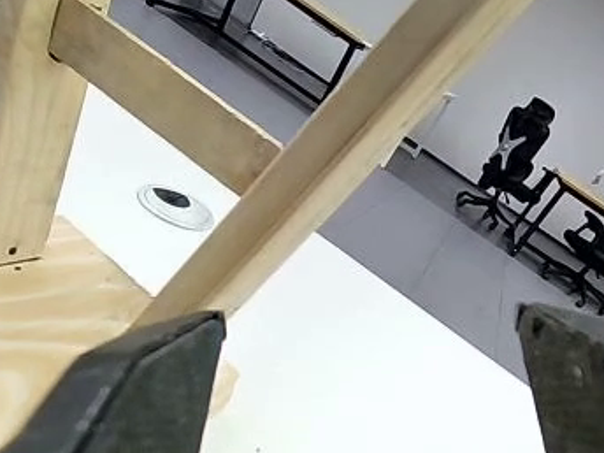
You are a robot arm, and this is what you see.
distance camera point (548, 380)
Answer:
Maybe 3.1 inches.
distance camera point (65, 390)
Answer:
Maybe 2.7 inches.
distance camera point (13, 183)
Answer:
Maybe 9.6 inches.
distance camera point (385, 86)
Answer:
Maybe 6.2 inches.
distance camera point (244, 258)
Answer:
Maybe 7.1 inches.
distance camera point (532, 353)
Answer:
Maybe 3.4 inches.
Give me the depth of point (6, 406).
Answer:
8.1 inches or so.
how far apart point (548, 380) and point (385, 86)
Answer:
Around 4.1 inches.
